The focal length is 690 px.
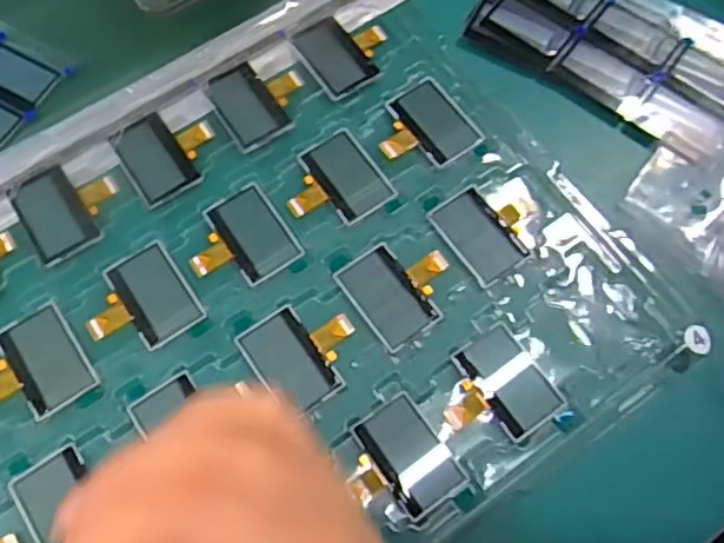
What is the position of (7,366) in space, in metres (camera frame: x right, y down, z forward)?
(-0.160, 0.043, 0.302)

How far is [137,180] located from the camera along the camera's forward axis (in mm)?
336

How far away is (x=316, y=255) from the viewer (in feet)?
1.091

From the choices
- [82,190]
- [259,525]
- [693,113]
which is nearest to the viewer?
[259,525]

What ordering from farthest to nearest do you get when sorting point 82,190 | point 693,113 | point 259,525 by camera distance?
point 693,113 > point 82,190 > point 259,525

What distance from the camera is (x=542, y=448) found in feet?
1.004

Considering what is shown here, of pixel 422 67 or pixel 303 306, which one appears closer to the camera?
pixel 303 306

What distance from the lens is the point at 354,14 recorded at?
0.381m

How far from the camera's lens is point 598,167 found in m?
0.362

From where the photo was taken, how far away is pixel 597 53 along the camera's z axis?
383mm

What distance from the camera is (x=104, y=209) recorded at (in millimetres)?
330

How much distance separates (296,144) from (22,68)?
0.160m

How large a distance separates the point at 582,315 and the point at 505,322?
36mm

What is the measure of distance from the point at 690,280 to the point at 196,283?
0.764ft

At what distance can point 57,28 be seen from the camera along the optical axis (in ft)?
1.227

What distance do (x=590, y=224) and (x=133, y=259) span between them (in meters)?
0.222

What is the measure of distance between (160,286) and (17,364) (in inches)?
2.83

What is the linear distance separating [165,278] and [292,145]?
0.093m

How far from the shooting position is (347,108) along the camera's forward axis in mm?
358

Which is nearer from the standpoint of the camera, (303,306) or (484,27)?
(303,306)

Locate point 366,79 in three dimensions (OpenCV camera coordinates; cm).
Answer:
(0.2, -10.3, 36.5)

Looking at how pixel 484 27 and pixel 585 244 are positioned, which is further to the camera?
pixel 484 27

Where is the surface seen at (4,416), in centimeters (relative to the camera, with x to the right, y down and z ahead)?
(-15.7, 6.4, 29.4)
